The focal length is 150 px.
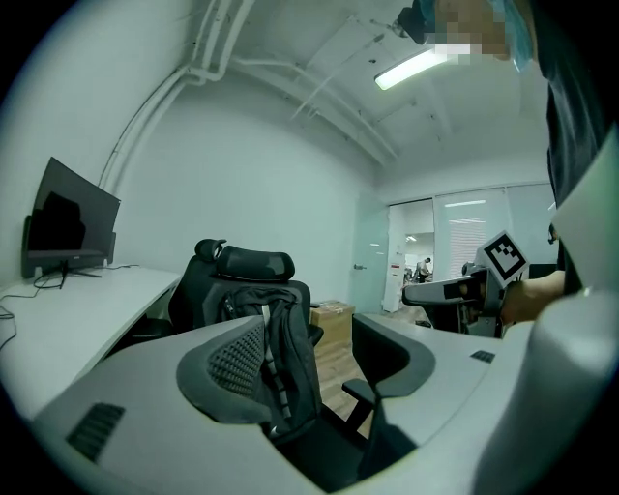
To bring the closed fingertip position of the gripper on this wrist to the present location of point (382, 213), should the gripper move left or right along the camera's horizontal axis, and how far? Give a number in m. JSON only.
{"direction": "right", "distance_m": 1.569}

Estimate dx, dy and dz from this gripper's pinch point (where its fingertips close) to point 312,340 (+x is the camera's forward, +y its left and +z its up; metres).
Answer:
(0.943, -0.022, -0.720)

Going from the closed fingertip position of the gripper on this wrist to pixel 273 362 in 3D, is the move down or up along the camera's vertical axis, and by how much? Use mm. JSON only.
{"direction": "down", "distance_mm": 292}

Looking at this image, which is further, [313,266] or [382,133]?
[382,133]

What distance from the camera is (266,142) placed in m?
1.64

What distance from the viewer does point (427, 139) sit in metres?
2.23

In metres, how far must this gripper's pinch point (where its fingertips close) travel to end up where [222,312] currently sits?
0.50

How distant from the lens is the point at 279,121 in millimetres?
1749

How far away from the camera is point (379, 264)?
2815 millimetres

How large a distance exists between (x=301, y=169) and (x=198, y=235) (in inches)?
61.68

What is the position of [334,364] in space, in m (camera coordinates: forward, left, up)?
(1.312, -0.270, -1.303)

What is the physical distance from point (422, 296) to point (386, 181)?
12.008 ft

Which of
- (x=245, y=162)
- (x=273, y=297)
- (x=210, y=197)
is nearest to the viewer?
(x=273, y=297)

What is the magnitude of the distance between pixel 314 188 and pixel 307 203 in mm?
308

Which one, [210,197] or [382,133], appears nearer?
[210,197]

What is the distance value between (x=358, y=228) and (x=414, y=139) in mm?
2453

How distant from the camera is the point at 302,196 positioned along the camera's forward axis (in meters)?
1.97

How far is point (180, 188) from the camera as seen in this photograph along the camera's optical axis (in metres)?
1.07

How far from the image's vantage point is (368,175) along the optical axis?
9.945 feet

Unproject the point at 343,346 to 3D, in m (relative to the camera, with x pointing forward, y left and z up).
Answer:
(1.698, -0.462, -1.362)

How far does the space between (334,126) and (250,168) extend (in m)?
2.01

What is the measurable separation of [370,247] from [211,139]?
2.97 m

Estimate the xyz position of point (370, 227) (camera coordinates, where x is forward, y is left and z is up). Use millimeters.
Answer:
(2752, -1216, 336)

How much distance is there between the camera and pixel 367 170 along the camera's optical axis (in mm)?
2999

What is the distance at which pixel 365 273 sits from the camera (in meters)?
2.64

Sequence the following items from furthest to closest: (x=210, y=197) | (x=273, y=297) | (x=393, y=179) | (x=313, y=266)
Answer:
(x=393, y=179), (x=313, y=266), (x=210, y=197), (x=273, y=297)

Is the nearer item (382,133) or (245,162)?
(245,162)
